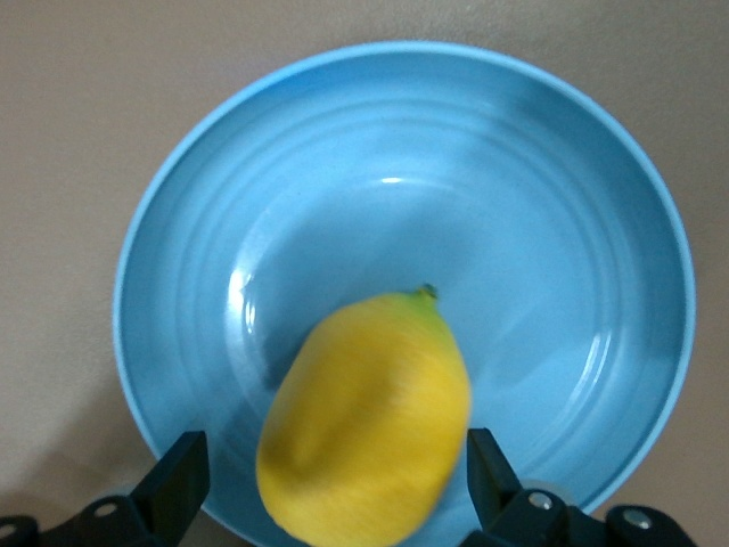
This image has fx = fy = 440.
> What's the horizontal offset of the blue plate @ x=535, y=262 from the tool tip in this view, in mm? Number only. Count right as positive.
74
> Quick one: fingertip distance to the yellow lemon, in mm? Number only.
38
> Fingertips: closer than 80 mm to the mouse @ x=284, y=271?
Not in view
